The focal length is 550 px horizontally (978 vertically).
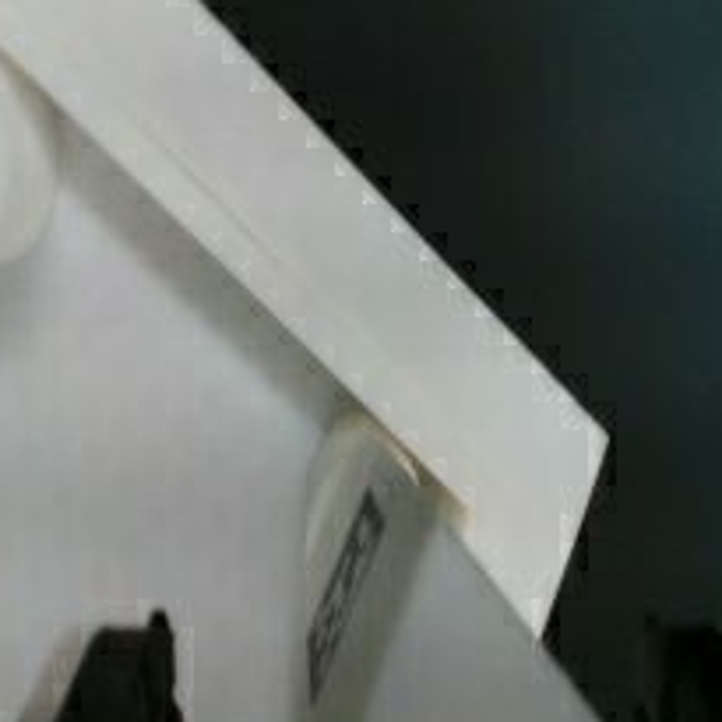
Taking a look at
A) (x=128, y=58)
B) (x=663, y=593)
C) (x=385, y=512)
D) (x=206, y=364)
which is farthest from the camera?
(x=663, y=593)

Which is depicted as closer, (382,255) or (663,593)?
(382,255)

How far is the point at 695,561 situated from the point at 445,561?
14.6 centimetres

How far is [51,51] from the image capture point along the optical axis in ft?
0.399

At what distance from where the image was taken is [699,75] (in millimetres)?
160

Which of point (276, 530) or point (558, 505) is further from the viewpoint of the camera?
point (276, 530)

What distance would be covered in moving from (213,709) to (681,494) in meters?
0.148

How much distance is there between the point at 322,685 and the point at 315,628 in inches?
0.64

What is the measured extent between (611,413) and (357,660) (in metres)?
0.121

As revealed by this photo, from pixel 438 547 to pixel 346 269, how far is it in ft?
0.226

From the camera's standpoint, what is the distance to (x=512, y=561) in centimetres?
14.1

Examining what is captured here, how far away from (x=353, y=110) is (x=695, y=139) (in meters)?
0.100

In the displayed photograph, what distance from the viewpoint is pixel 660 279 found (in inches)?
6.52

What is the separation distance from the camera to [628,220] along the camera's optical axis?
0.163 m

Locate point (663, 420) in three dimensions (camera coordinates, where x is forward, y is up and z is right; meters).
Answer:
(0.170, -0.010, 0.093)

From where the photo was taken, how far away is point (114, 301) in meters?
0.153

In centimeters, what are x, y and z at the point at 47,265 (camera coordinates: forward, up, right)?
(15.1, 1.4, -8.4)

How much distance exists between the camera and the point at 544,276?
0.535ft

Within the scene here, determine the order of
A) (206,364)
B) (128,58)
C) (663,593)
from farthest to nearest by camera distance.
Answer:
(663,593)
(206,364)
(128,58)

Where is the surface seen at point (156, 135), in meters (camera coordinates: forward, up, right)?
(0.125, 0.028, -0.045)

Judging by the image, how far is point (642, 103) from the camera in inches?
6.30

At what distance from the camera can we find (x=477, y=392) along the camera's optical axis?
13.6 centimetres

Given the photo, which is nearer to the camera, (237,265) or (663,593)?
(237,265)
